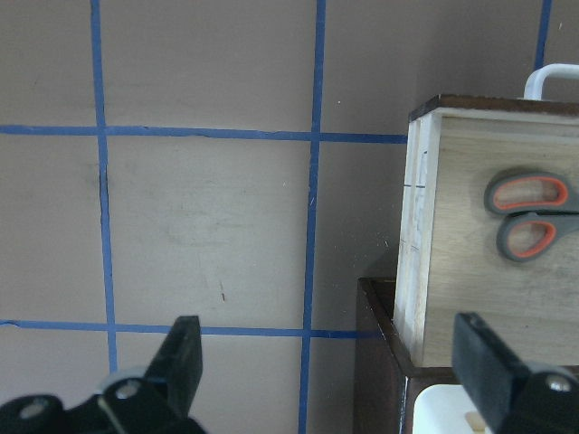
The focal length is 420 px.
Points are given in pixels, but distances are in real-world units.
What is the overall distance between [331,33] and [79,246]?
37.8 centimetres

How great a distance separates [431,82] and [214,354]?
409 mm

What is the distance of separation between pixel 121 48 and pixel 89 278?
0.878 ft

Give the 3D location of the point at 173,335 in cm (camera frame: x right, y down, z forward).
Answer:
(-3.7, 3.6, 12.8)

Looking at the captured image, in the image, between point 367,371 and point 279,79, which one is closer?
point 367,371

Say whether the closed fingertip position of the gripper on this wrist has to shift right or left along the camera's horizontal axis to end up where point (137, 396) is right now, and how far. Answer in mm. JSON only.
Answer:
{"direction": "left", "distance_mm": 48}

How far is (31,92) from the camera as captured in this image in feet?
1.532

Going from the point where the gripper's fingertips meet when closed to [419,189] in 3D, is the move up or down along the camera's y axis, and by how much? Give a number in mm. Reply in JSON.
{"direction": "up", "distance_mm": 60}

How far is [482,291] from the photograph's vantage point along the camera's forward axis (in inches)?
14.85

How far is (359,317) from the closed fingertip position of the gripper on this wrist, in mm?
339

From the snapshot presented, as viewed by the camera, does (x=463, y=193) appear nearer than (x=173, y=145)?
Yes

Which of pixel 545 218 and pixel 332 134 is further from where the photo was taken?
pixel 332 134

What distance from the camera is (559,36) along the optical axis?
457 millimetres

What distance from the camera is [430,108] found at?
1.039 ft

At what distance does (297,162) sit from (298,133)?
32 millimetres

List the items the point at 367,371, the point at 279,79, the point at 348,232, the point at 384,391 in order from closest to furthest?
1. the point at 384,391
2. the point at 367,371
3. the point at 279,79
4. the point at 348,232

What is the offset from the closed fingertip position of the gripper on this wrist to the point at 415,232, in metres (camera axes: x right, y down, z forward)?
(0.084, -0.025, 0.182)

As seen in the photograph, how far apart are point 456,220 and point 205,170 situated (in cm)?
27.4

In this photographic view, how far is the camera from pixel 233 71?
0.463m

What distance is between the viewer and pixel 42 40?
0.457 metres

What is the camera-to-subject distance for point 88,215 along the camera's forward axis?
1.615ft

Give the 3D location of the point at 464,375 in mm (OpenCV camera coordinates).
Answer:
(53, 50, 133)

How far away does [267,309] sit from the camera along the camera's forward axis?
513 mm

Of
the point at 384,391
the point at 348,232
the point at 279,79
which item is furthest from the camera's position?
the point at 348,232

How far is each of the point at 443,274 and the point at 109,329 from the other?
1.304 feet

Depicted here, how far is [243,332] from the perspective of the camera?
51.9cm

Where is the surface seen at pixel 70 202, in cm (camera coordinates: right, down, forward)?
(-26.3, -1.5, 48.9)
